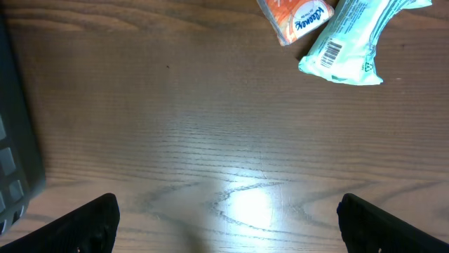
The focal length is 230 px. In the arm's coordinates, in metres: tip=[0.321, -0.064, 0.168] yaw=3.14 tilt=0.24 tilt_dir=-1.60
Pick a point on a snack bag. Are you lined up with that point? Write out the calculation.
Snack bag: at (295, 16)
Where the gripper would land: (224, 123)
Gap right in the image ~ 0.064 m
Gap up in the image ~ 0.108 m
Image right, in the arm's axes = (cos(yaw), sin(yaw)) = (cos(3.14), sin(3.14)) = (-1.000, 0.002)
Image up, in the arm's axes = (-sin(yaw), cos(yaw)) = (-0.002, -1.000)
Move = gap right * image right + gap up * image up = 0.064 * (-1.000, 0.002) + 0.108 * (-0.002, -1.000) = (-0.064, -0.108) m
Target = tip + move = (0.321, -0.064) + (-0.064, -0.108) = (0.257, -0.172) m
Distance to move = sqrt((-0.064)**2 + (-0.108)**2) = 0.126 m
Lined up (within 0.02 m)? 0.126 >= 0.02, so no
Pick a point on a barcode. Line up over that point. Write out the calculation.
Barcode: at (332, 46)
Where the gripper would land: (224, 123)
Gap right in the image ~ 0.102 m
Gap up in the image ~ 0.082 m
Image right, in the arm's axes = (cos(yaw), sin(yaw)) = (cos(3.14), sin(3.14)) = (-1.000, 0.002)
Image up, in the arm's axes = (-sin(yaw), cos(yaw)) = (-0.002, -1.000)
Move = gap right * image right + gap up * image up = 0.102 * (-1.000, 0.002) + 0.082 * (-0.002, -1.000) = (-0.102, -0.082) m
Target = tip + move = (0.321, -0.064) + (-0.102, -0.082) = (0.219, -0.146) m
Distance to move = sqrt((-0.102)**2 + (-0.082)**2) = 0.131 m
Lined up before the move (within 0.02 m)? 0.131 >= 0.02, so no
